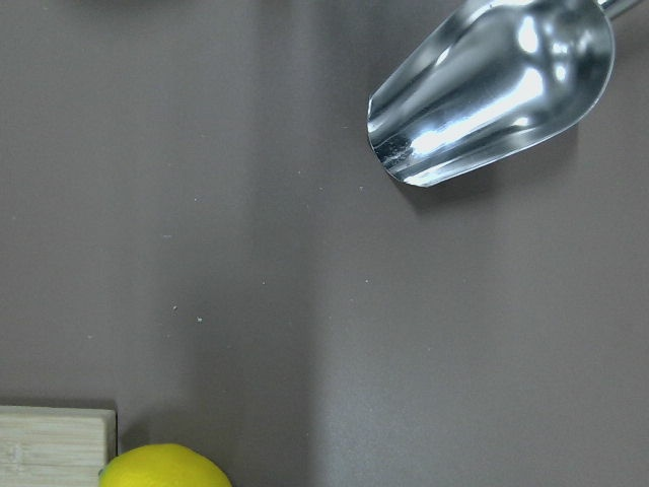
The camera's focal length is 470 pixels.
the depth at the metal scoop near (498, 90)?
0.283 m

Work out how far the spot at pixel (88, 55) is from the camera's viewpoint.
0.331 m

Quick one: depth of the spot at pixel (125, 147)?
0.328 m

What's the distance from my viewpoint to the spot at pixel (452, 252)?
0.313 m

